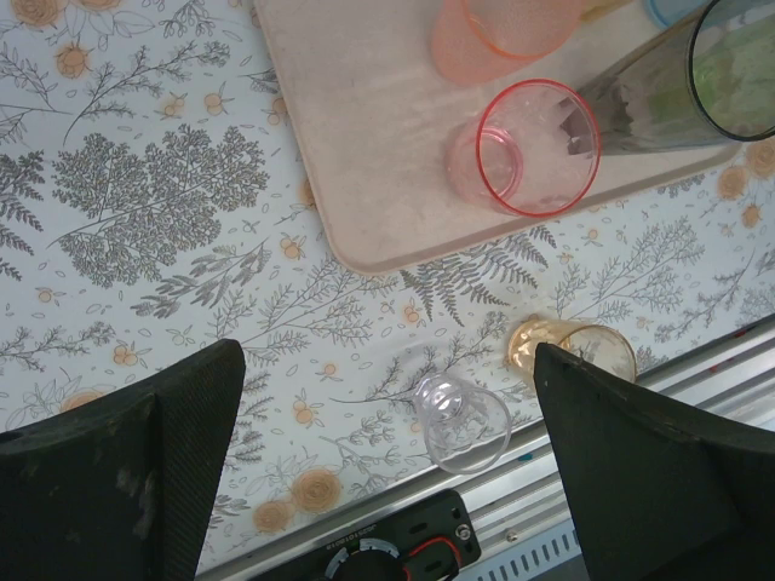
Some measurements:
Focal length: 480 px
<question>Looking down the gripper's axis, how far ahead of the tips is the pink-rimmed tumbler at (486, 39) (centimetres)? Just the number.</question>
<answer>20.4</answer>
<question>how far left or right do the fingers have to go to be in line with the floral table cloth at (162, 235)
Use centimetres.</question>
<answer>left by 16.3</answer>
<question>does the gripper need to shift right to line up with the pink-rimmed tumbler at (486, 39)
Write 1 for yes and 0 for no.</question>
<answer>1</answer>
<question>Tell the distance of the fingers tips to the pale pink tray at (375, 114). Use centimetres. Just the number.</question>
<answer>25.9</answer>
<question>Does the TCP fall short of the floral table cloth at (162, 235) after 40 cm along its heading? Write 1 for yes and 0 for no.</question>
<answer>0</answer>
